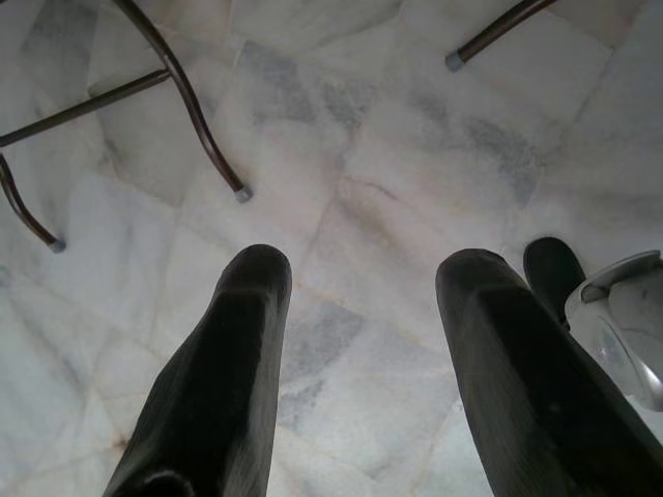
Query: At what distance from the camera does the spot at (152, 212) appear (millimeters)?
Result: 798 mm from the camera.
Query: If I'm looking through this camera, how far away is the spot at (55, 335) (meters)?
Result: Maybe 0.880 m.
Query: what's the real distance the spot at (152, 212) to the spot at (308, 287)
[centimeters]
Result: The distance is about 34.3 cm.
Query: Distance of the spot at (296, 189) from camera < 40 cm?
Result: no
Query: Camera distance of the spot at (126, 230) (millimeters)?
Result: 818 mm.
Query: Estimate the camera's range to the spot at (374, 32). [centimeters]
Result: Roughly 66.1 cm.
